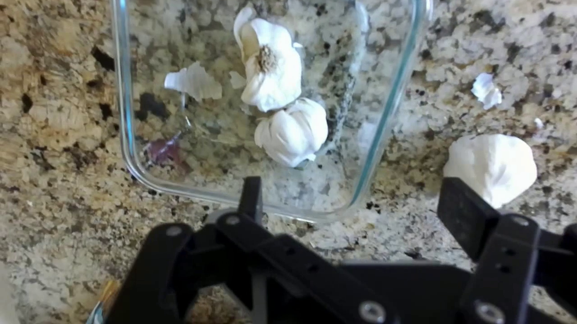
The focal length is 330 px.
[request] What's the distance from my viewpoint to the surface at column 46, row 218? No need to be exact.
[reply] Approx. 339mm.
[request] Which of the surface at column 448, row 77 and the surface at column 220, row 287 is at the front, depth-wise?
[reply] The surface at column 448, row 77.
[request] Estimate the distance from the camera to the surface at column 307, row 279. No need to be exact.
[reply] Approx. 82mm.
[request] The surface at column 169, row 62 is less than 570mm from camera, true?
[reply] Yes.
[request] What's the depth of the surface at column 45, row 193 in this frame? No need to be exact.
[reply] Approx. 323mm.
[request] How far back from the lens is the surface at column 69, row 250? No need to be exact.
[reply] Approx. 359mm.
